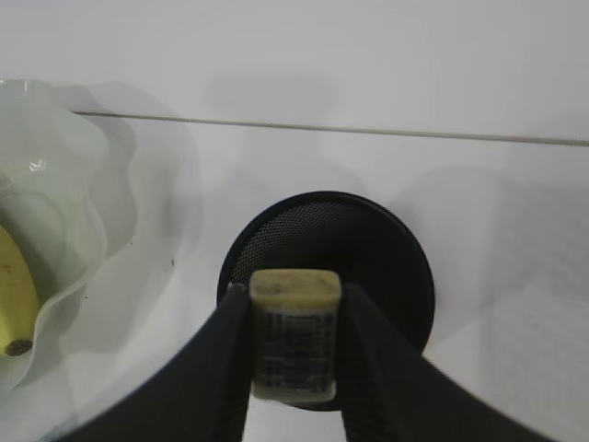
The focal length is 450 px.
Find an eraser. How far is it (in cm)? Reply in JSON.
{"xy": [294, 335], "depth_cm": 10.8}
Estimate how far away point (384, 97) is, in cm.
31.6
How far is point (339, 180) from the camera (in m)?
0.30
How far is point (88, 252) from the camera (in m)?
0.30
